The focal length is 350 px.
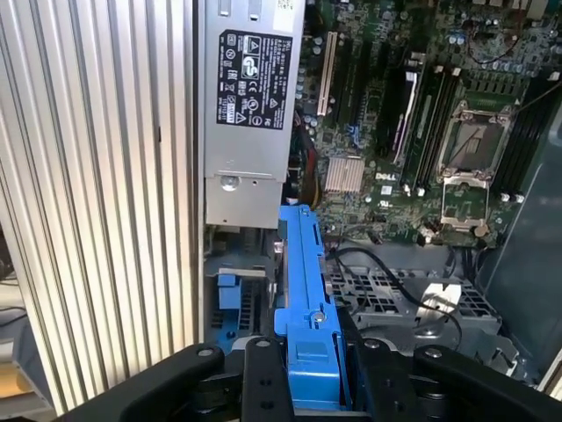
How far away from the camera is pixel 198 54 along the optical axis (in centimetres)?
24.4

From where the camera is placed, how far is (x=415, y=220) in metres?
0.475

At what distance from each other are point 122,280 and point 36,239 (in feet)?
0.440

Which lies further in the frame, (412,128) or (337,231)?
(337,231)

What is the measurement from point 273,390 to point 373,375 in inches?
1.13

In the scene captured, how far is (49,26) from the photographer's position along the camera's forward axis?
0.387 m

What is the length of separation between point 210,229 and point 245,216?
0.048 metres

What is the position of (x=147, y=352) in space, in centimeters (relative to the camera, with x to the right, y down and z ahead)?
(-23.2, 23.7, 60.1)

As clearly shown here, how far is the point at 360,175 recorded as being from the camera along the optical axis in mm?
435

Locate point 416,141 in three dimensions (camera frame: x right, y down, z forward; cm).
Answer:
(16.5, -8.9, 42.0)

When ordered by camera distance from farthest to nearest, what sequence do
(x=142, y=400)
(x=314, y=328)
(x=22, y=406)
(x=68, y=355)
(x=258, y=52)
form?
(x=22, y=406) > (x=68, y=355) > (x=258, y=52) > (x=314, y=328) > (x=142, y=400)

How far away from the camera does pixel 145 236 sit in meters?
0.506

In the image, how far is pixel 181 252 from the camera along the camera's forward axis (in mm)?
521

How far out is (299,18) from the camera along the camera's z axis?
0.238 metres

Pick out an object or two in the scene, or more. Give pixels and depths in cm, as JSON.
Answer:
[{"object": "blue bracket", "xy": [303, 291], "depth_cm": 16.1}]

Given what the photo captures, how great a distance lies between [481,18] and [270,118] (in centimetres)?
28.3

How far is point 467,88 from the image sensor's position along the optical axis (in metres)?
0.399

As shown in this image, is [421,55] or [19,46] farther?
[19,46]
